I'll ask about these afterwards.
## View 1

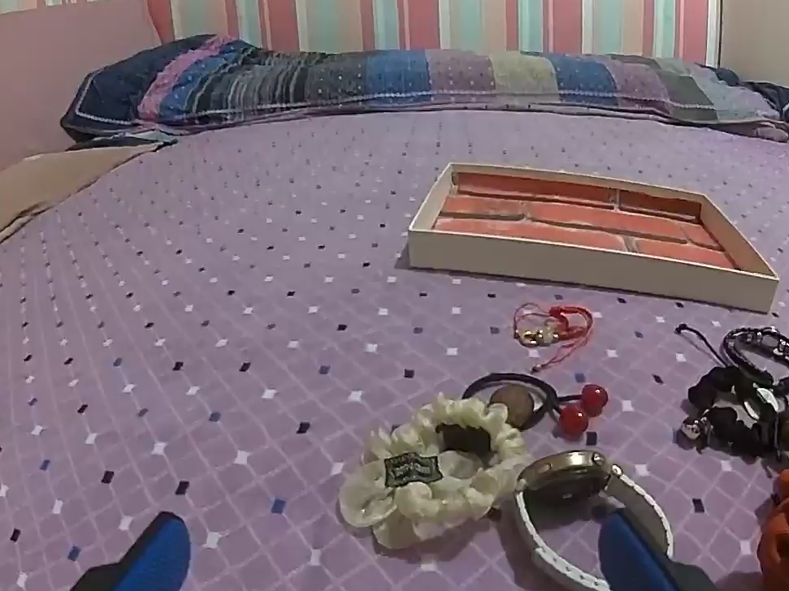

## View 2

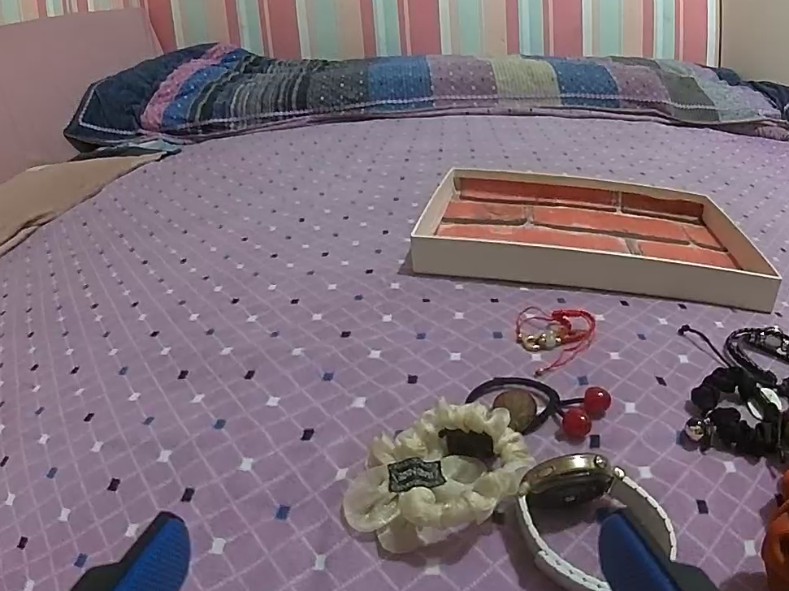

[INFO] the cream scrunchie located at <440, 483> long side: 89 mm
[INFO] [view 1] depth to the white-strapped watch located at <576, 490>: 209 mm
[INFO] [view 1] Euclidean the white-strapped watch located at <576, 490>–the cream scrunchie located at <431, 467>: 68 mm
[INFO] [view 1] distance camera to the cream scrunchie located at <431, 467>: 231 mm
